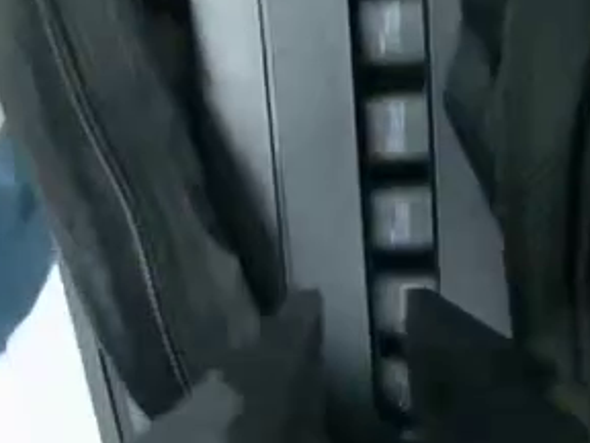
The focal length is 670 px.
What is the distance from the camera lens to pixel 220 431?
62 mm

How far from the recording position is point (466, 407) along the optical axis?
3.06 inches

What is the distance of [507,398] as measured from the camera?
0.228 ft

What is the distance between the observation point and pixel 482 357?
0.08m

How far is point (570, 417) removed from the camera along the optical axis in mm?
65

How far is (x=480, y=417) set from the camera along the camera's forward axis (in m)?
0.07
